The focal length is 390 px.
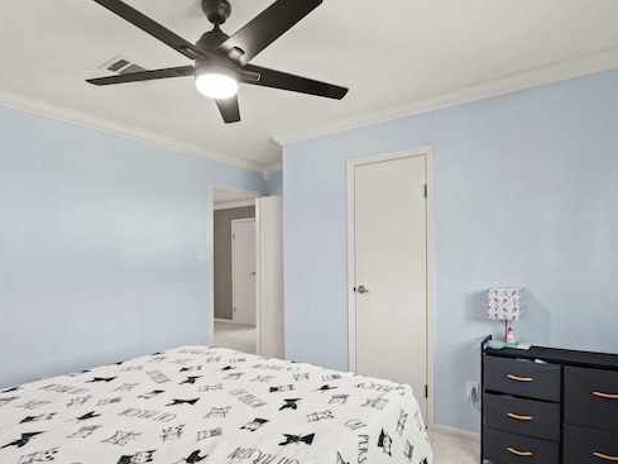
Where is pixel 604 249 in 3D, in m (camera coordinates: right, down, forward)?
(1.81, 0.11, 2.32)

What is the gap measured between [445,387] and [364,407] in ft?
5.11

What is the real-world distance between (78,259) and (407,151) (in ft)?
9.37

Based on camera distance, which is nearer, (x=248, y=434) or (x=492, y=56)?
(x=248, y=434)

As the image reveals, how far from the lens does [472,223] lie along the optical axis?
2796mm

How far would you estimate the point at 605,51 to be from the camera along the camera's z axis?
229 centimetres

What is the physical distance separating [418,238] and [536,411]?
137cm

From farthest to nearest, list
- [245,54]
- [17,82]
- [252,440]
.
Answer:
[17,82]
[245,54]
[252,440]

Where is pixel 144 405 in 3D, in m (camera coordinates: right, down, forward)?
(-0.70, 0.74, 1.66)

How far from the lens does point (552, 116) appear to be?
2520mm

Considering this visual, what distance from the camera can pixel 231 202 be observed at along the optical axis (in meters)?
7.36

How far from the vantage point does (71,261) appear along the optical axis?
126 inches

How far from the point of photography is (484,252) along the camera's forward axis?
8.95 feet

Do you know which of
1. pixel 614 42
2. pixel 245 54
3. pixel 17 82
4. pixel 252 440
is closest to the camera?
pixel 252 440

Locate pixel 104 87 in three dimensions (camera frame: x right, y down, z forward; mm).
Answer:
(-1458, -1025, 2808)

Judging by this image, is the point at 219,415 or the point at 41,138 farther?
the point at 41,138

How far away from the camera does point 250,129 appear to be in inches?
147

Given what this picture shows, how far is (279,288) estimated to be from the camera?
14.4 feet

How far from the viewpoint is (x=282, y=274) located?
4394mm

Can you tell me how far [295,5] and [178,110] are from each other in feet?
6.86

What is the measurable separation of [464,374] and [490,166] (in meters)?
1.52

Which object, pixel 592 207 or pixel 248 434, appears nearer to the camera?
pixel 248 434

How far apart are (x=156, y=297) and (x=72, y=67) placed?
2125 millimetres
